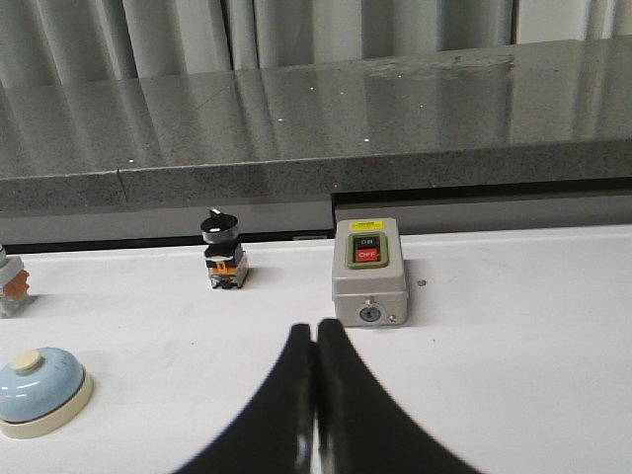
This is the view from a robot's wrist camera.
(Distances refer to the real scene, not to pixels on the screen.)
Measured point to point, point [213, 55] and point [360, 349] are 34 inches apart.
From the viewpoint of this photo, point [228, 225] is 18 inches away.
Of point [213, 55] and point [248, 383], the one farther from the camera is point [213, 55].
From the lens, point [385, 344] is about 15 inches away.
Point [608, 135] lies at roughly 18 inches from the camera.
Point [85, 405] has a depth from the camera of 14 inches.
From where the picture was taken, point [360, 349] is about 15 inches away.
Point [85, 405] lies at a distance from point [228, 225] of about 7 inches.
